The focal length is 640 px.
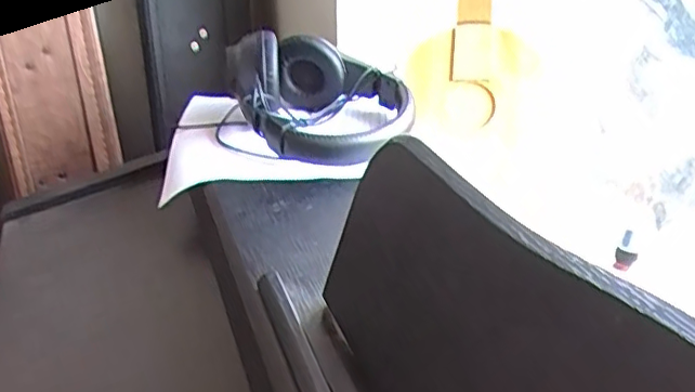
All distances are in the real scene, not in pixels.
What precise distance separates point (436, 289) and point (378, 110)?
410mm

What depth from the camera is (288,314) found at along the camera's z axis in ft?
1.281

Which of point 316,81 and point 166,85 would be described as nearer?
point 316,81

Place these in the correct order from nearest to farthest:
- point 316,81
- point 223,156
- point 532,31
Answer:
point 223,156
point 532,31
point 316,81

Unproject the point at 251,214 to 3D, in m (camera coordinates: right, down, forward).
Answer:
(-0.079, 0.016, 0.529)

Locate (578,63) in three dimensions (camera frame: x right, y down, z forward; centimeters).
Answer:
(25.0, -14.3, 69.5)

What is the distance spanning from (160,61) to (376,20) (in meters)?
0.400

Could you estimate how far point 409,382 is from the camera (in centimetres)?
34.2

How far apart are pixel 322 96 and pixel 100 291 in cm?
31.8

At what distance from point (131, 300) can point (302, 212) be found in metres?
0.175

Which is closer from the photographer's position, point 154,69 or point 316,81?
point 316,81

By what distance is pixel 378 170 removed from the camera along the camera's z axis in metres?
0.373

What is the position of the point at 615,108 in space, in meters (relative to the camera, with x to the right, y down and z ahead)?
(0.287, -0.093, 0.689)

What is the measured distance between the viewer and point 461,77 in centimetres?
71.4

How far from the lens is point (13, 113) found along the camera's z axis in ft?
3.385

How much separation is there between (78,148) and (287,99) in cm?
47.4

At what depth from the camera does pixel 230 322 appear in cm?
48.6

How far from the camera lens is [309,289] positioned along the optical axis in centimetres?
43.6

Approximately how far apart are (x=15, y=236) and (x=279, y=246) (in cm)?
36.6

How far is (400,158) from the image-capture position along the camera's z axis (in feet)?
1.143

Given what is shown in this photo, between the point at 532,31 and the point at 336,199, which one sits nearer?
the point at 336,199

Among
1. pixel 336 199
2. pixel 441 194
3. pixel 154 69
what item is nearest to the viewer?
pixel 441 194

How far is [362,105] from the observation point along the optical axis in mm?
717
